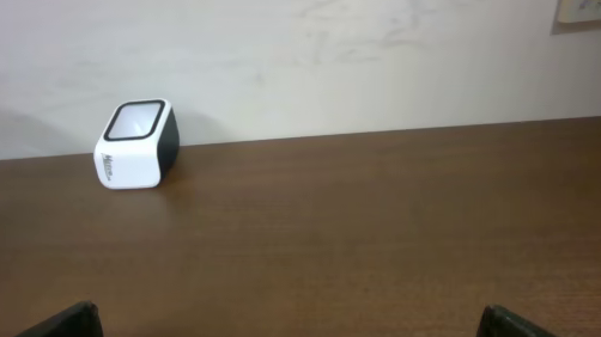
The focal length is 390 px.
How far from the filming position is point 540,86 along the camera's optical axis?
59.4cm

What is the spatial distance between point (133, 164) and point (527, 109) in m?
0.586

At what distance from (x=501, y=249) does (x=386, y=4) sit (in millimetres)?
359

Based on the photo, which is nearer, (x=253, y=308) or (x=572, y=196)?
(x=253, y=308)

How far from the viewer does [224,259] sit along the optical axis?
0.381m

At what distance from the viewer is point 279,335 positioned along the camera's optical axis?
295mm

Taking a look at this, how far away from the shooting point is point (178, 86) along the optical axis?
1.979 feet

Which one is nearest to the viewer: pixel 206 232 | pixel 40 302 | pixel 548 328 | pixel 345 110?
pixel 548 328

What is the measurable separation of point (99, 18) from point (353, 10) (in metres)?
0.366

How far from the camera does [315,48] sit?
1.883 feet

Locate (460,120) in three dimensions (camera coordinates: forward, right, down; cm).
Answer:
(62.0, 25.1, -7.6)

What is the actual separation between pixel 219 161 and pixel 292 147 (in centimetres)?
11.4

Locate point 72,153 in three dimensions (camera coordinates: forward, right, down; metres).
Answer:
(0.661, -0.397, -0.026)

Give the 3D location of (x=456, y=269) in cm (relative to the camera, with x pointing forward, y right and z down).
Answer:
(34.5, 13.8, 9.0)

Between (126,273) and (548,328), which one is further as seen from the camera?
(126,273)

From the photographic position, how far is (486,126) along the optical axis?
2.032 feet

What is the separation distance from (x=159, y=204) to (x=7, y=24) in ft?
1.230

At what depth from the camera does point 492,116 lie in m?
0.616

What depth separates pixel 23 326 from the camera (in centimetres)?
32.1

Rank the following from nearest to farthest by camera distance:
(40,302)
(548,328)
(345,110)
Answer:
(548,328), (40,302), (345,110)

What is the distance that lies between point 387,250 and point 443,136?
28.7cm

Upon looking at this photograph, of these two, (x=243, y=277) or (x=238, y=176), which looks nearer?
(x=243, y=277)

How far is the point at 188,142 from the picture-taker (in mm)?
648
